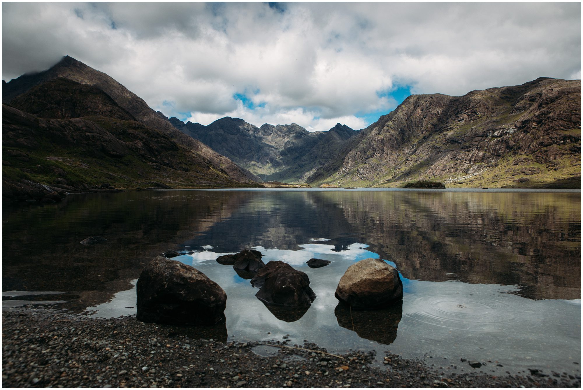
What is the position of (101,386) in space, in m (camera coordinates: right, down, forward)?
(-5.82, 5.84, 8.28)

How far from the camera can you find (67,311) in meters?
13.6

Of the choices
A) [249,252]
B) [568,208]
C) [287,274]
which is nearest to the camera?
[287,274]

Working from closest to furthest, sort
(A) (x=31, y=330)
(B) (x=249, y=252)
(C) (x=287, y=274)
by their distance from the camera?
(A) (x=31, y=330), (C) (x=287, y=274), (B) (x=249, y=252)

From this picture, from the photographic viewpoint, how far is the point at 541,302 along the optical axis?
15.1 metres

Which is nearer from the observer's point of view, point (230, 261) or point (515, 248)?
point (230, 261)

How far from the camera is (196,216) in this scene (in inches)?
2194

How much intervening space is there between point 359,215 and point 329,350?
50.1 meters

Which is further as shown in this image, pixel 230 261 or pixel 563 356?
pixel 230 261

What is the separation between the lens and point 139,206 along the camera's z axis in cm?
7112

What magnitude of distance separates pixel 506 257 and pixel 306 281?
19.7 m

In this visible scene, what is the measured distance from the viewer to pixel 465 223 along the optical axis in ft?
152

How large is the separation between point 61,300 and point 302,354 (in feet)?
45.4

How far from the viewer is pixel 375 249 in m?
28.2

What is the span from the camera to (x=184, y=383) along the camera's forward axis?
8.73m

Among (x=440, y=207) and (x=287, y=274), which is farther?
(x=440, y=207)

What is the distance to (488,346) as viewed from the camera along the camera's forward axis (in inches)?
430

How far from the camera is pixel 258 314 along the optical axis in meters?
14.1

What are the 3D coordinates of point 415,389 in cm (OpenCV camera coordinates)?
(388, 607, 847)

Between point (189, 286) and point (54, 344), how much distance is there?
518cm

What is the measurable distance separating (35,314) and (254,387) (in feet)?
39.8

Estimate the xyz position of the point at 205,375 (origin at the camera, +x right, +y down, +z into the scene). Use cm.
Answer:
(-291, 608, 915)

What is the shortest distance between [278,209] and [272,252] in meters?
46.3
